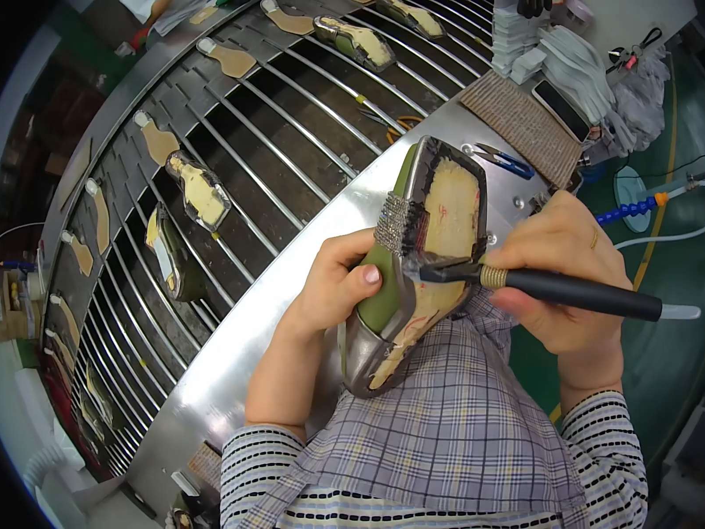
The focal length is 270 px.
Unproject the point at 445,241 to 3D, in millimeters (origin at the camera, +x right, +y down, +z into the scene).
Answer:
(58, -14, 163)

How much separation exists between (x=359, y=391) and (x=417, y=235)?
160 mm

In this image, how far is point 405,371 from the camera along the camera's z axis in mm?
271

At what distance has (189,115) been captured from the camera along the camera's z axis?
486 millimetres

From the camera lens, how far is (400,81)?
63.7 centimetres

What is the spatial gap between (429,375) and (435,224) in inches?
6.71

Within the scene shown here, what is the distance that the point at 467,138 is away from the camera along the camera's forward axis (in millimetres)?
394

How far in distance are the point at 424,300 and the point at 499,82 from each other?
0.499m

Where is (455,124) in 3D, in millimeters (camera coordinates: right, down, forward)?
(171, -244, 398)

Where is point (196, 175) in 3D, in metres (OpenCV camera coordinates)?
(-0.285, -0.157, 0.410)

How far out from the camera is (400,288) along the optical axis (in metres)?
0.171

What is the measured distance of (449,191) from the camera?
0.158 metres

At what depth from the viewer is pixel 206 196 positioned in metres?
0.416

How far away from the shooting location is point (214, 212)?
0.423 metres

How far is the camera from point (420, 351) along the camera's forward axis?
0.944 feet
